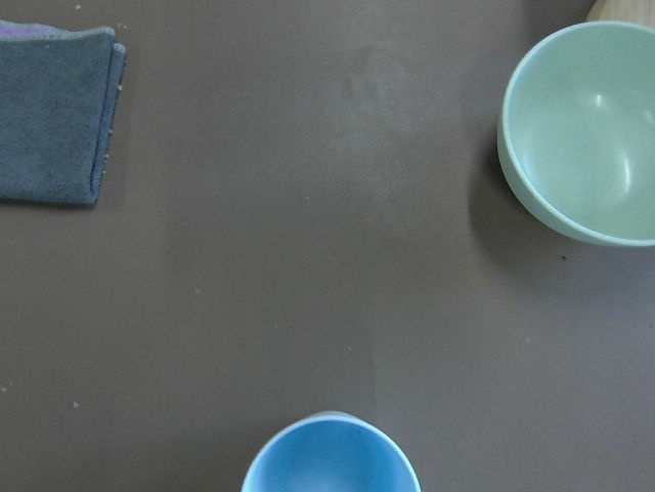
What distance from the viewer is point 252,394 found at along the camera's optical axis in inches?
11.33

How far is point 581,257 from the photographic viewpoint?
0.30 m

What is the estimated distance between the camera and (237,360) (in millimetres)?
292

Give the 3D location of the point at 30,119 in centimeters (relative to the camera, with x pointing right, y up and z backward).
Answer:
(-20.0, 8.4, -31.6)

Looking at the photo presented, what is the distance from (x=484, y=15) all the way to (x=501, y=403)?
26.7cm

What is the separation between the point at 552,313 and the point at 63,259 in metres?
0.31

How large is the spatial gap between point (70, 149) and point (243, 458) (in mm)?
225

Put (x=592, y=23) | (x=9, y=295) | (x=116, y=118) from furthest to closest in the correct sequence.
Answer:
(x=116, y=118)
(x=9, y=295)
(x=592, y=23)

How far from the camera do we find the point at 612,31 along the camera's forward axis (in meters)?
0.28

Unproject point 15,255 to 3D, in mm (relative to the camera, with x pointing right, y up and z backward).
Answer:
(-203, -7, -306)

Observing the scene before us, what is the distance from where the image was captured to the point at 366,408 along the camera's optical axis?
0.937 ft

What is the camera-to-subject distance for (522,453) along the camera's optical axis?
28.0 centimetres

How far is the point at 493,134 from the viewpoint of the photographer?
323 mm

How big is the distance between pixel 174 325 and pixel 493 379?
7.88 inches

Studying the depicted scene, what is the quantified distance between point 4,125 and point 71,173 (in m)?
0.06

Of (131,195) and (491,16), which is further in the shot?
(491,16)

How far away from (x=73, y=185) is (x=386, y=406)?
0.24 metres

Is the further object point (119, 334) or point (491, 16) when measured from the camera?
point (491, 16)

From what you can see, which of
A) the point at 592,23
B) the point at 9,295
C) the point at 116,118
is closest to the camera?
the point at 592,23

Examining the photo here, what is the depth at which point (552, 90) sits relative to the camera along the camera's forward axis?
30.3 cm

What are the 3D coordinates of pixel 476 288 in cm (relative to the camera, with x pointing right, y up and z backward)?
(9.4, -2.8, -30.1)

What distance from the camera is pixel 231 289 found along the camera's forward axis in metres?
0.30
